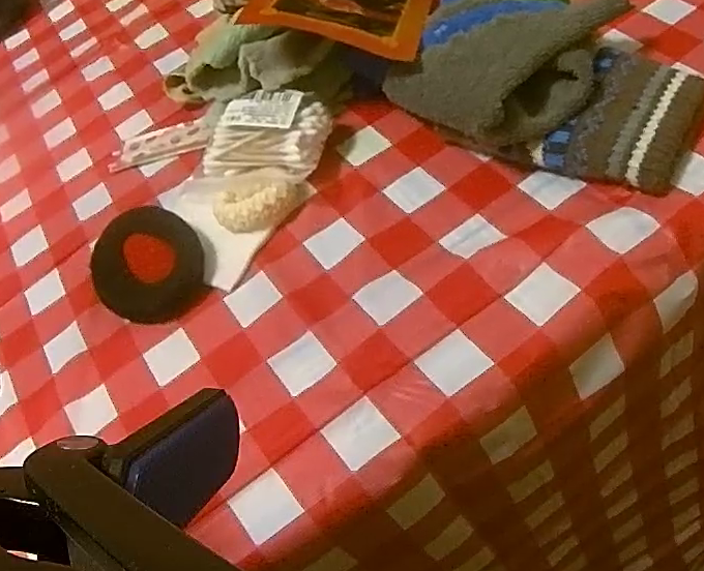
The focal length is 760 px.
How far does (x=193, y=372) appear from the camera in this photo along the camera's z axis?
0.394 metres

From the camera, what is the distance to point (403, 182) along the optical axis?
1.426 feet

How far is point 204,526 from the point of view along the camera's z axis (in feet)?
1.100

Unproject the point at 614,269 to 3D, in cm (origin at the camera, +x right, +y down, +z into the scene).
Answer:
(12.4, -0.7, 35.2)

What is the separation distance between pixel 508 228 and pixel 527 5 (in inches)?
5.50

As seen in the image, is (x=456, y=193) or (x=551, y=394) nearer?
(x=551, y=394)

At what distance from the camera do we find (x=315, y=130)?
0.444 m

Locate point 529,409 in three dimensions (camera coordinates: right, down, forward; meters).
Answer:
(0.081, 0.058, 0.350)

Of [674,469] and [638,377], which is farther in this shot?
[674,469]

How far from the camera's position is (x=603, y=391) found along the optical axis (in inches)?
14.52

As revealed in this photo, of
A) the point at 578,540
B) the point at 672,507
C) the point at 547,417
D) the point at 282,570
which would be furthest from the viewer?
the point at 672,507

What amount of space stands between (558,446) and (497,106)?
0.174 metres

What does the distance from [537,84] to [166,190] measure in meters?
0.244

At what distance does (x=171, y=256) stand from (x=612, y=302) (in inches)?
9.51

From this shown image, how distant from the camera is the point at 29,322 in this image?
453 mm

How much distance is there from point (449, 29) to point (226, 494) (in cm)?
28.8

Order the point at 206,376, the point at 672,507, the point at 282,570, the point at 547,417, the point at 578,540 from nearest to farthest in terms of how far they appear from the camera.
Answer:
the point at 282,570
the point at 547,417
the point at 206,376
the point at 578,540
the point at 672,507

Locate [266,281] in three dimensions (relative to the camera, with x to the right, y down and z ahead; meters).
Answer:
(-0.046, -0.002, 0.416)

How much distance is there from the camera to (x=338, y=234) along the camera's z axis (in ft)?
1.388

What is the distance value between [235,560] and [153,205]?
0.224 m

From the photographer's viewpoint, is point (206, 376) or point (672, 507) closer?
point (206, 376)

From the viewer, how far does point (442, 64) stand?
1.381ft

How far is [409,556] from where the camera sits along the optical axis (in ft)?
1.194
